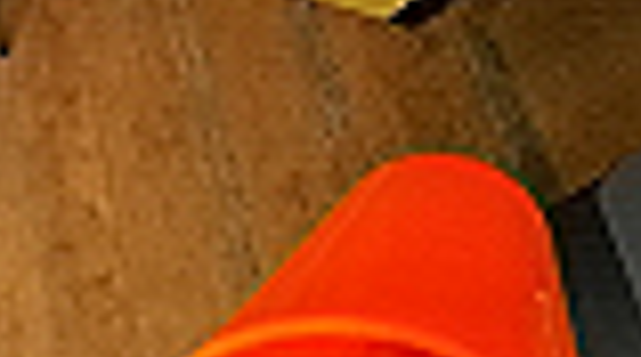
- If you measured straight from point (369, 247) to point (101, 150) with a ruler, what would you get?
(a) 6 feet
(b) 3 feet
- a
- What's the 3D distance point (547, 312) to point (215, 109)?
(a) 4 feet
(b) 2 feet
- a
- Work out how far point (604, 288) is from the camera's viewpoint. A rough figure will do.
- 2 feet
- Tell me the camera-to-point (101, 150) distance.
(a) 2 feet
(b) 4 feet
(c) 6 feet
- c
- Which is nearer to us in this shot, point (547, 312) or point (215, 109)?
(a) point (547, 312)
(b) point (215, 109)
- a
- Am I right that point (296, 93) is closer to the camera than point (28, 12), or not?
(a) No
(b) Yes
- b
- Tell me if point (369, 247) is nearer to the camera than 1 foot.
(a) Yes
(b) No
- a
